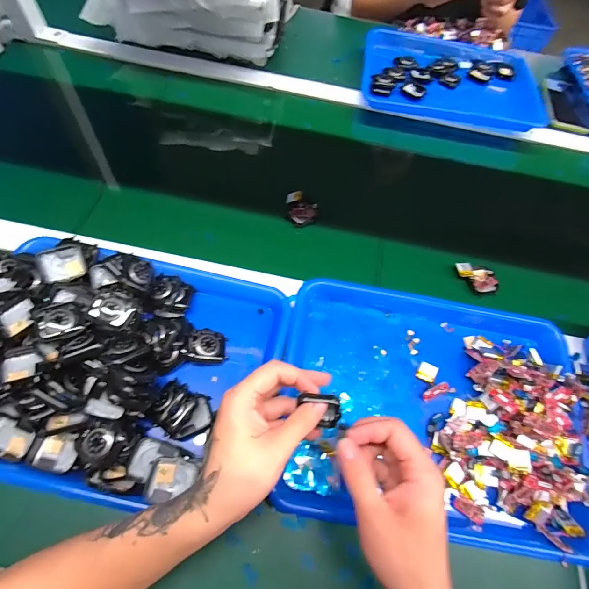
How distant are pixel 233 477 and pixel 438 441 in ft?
0.777

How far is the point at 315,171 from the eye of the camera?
50.20 inches

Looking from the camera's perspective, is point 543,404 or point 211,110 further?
point 211,110

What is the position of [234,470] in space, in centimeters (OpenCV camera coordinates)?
(-4.3, 12.6, 25.2)

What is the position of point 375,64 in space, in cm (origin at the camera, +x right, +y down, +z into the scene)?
(15.4, -43.9, 67.1)

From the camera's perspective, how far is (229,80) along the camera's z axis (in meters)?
0.664

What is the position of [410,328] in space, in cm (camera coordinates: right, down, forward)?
(14.5, 4.2, 43.8)

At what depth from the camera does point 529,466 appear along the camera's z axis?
0.345 m

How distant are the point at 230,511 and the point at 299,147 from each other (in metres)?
1.198

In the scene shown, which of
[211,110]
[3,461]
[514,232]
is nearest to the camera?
[3,461]

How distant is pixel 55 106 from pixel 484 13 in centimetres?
89.8

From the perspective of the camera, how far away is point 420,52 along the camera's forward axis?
701 millimetres

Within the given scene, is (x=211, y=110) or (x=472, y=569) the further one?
(x=211, y=110)

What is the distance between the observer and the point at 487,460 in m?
0.365

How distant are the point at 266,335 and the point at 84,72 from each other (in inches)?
27.73

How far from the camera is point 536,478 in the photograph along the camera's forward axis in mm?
342

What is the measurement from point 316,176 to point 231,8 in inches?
29.43

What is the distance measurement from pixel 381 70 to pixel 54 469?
2.554 feet

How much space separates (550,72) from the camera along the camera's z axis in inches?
30.63

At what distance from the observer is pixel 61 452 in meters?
0.331

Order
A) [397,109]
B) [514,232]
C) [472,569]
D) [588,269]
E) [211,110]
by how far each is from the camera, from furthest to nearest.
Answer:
[514,232], [588,269], [211,110], [397,109], [472,569]

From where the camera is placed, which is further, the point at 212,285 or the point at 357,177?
the point at 357,177

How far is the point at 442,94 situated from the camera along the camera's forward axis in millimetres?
651
